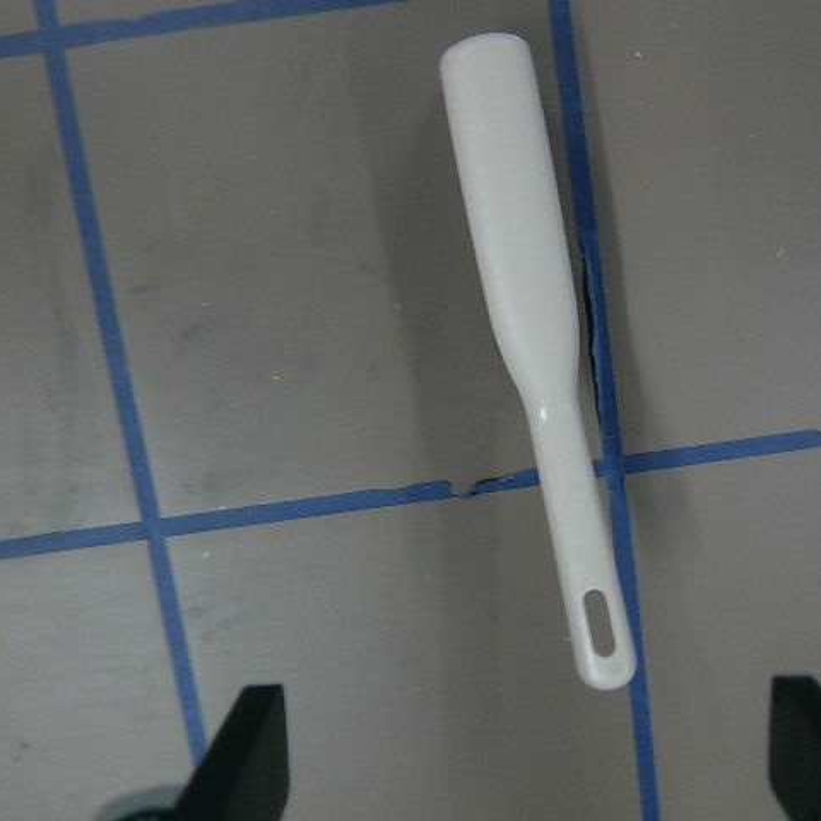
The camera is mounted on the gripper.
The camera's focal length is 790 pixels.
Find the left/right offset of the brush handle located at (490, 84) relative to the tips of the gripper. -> left: 4 millimeters
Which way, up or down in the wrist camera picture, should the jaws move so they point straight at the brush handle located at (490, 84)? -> up
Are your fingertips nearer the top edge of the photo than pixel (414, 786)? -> yes
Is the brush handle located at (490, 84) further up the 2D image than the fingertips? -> yes
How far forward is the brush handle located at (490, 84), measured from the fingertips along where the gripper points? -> 183 millimeters
